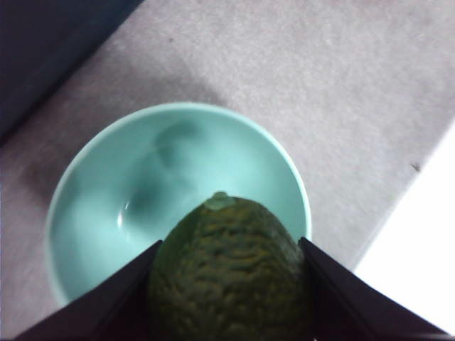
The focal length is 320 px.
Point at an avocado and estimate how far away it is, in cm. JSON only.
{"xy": [228, 278], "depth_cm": 8.5}
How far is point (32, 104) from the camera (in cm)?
17.6
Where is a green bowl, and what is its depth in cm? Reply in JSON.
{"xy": [158, 161], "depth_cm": 18.7}
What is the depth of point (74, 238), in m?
0.156
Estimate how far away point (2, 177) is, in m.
0.179
